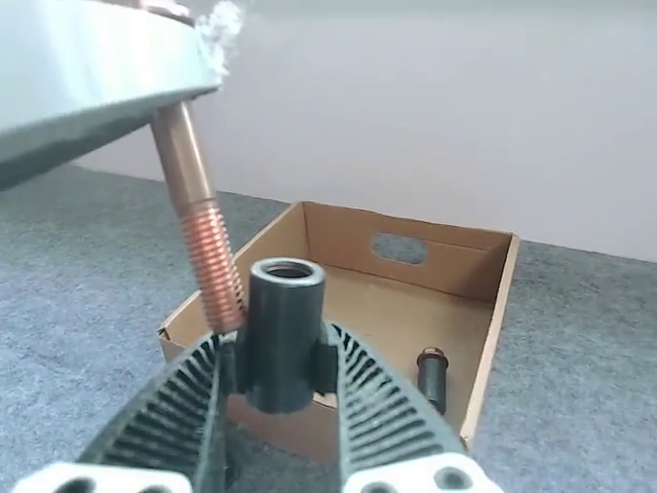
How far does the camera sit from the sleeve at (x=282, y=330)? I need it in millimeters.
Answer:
111
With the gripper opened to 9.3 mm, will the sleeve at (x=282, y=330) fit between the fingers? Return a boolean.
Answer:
false
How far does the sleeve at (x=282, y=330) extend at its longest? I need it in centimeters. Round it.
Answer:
4
